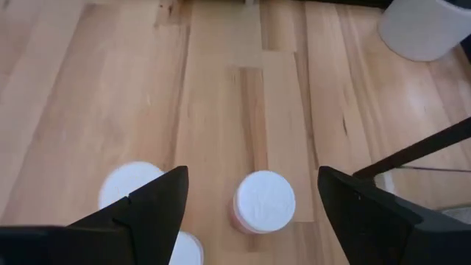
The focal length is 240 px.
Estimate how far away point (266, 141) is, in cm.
25.1
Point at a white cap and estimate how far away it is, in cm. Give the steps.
Location: (266, 199)
Endpoints: (243, 180), (286, 223)
Size in pixels = sqrt((286 - 243)^2 + (223 - 180)^2) = 61 px
Physical size ≈ 3.7 cm
Depth = focal length * physical size / size in pixels = 240 * 3.7 / 61 = 14.6 cm
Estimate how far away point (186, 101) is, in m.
0.261
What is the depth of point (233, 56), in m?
0.294
